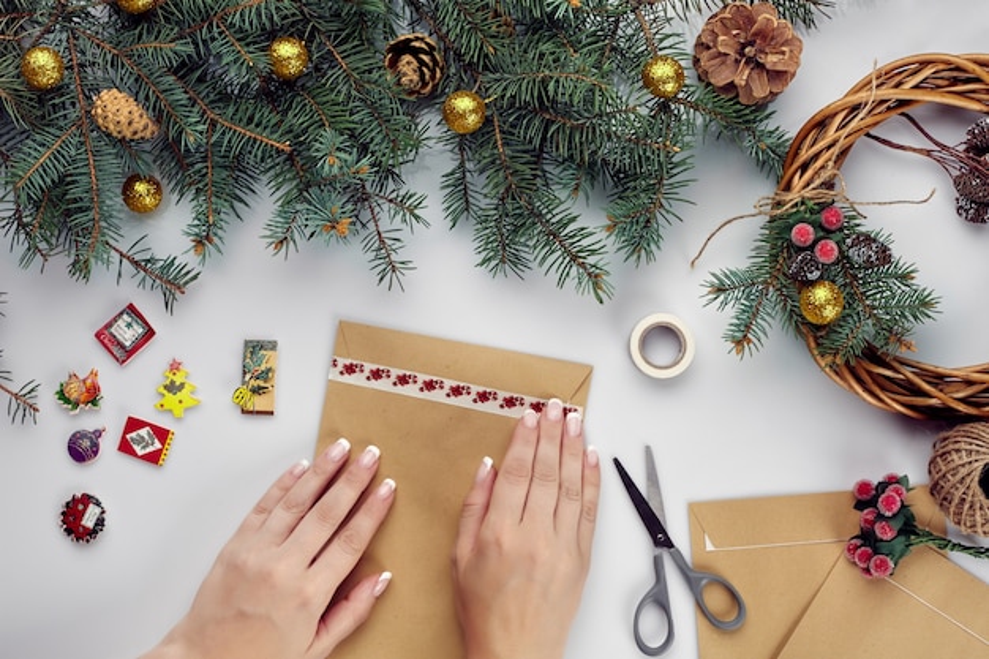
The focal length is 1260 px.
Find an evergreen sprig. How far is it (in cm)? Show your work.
Position in the image: (852, 274)
Edges: (705, 282), (937, 299)
Span in the image = √((937 − 705)² + (299 − 282)²) = 233 px
True span ≈ 13.9 cm
Depth = focal length × true span / span in the image = 1260 × 13.9 / 233 = 75.2 cm
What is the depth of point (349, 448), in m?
0.834
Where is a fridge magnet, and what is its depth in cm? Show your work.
Position in the image: (258, 378)
Edges: (253, 413), (263, 340)
Span in the image = √((263 − 253)² + (413 − 340)²) = 74 px
True span ≈ 4.8 cm
Depth = focal length × true span / span in the image = 1260 × 4.8 / 74 = 81.7 cm
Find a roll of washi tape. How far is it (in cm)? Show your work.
Position in the image: (642, 338)
Edges: (643, 318), (680, 373)
Span in the image = √((680 − 643)² + (373 − 318)²) = 66 px
True span ≈ 4.2 cm
Depth = focal length × true span / span in the image = 1260 × 4.2 / 66 = 80.2 cm
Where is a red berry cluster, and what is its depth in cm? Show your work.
Position in the image: (882, 525)
Edges: (874, 577), (888, 474)
Span in the image = √((888 − 874)² + (577 − 474)²) = 104 px
True span ≈ 6.4 cm
Depth = focal length × true span / span in the image = 1260 × 6.4 / 104 = 77.5 cm
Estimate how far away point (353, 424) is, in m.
0.834
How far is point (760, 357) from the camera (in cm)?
81.6
